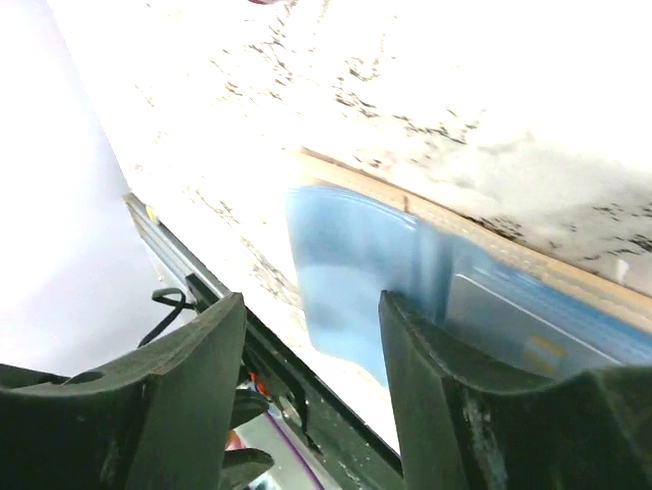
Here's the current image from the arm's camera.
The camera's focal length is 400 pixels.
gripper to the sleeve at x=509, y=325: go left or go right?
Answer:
For the sleeve at x=509, y=325, it's right.
